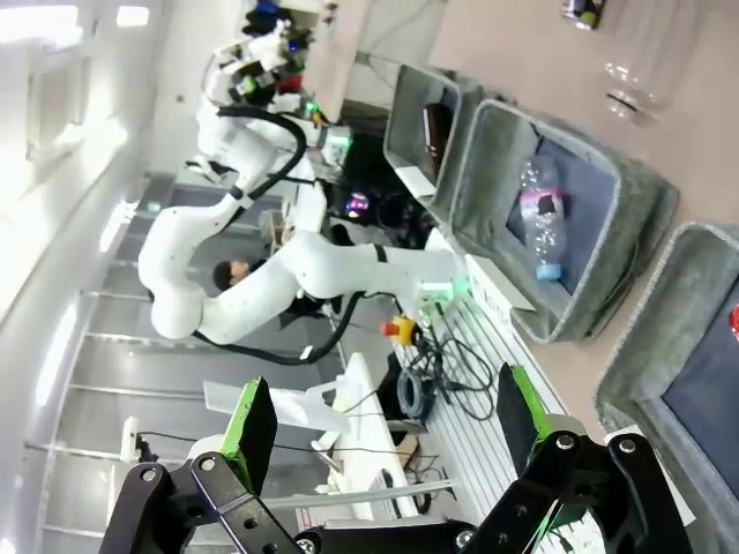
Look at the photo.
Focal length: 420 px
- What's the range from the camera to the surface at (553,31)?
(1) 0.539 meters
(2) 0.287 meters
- (1) 0.539 meters
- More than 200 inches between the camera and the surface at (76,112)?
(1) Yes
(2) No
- (2) No
